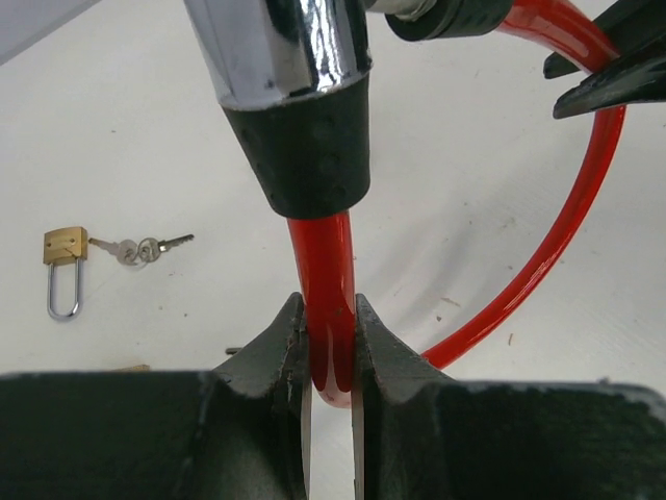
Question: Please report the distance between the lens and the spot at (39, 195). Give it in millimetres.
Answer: 343 mm

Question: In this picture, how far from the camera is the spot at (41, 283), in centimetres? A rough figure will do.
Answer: 32 cm

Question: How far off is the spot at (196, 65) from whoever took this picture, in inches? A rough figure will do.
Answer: 15 in

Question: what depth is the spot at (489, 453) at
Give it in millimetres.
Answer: 30 mm

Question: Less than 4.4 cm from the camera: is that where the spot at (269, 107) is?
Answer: No

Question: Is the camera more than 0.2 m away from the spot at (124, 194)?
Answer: Yes

